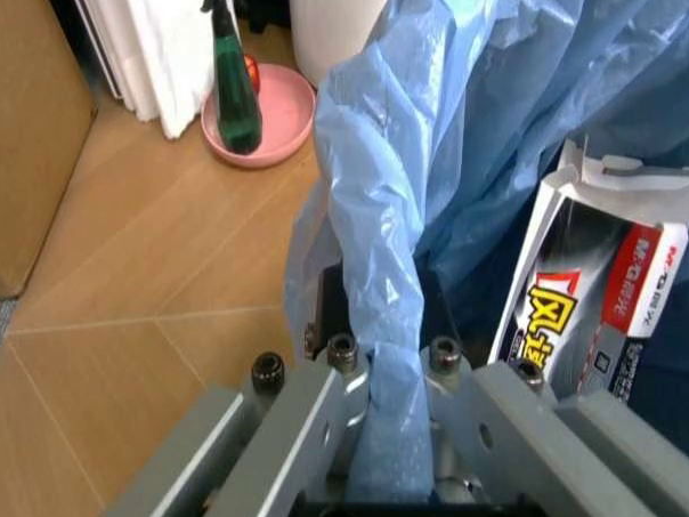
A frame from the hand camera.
* **viewer distance to the spot at pixel (103, 172) (mm):** 631
* **est. distance the spot at pixel (388, 184) to the spot at pixel (31, 267) (mm):** 633
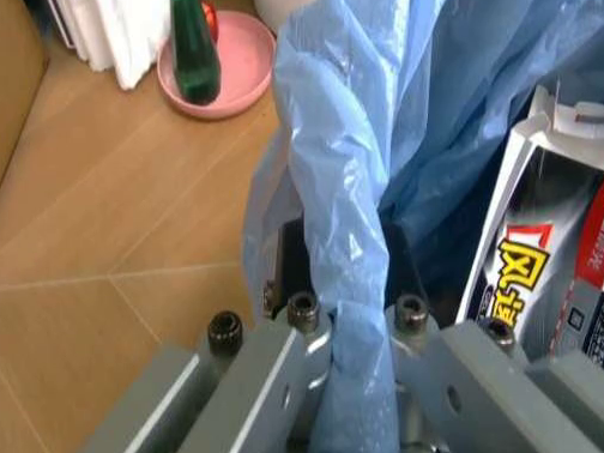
* **viewer distance to the spot at pixel (374, 86) (mm):** 119
* **est. distance the spot at pixel (272, 7) to the spot at pixel (113, 143) (mm):** 334
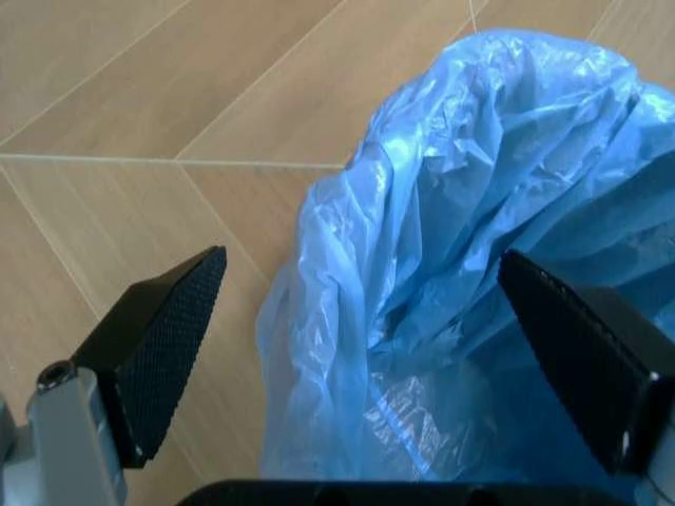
* **viewer distance to the spot at pixel (625, 32) (mm):** 519
* **est. distance the spot at pixel (166, 58) to the spot at pixel (625, 32) (mm):** 665
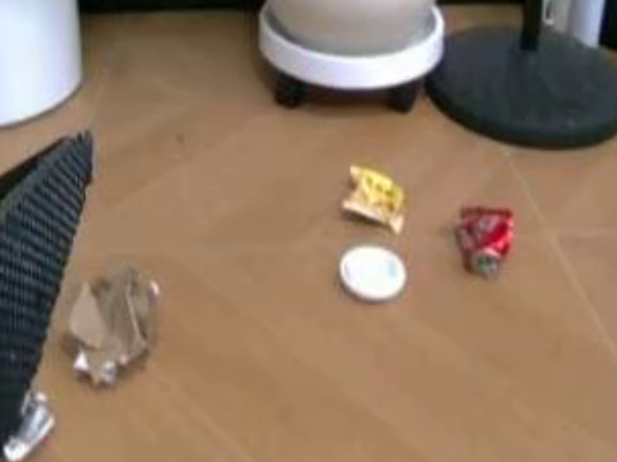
* **viewer distance to the spot at pixel (212, 161) (mm):** 1192
* **est. distance the spot at pixel (345, 125) to the spot at pixel (296, 129) (mm):** 99
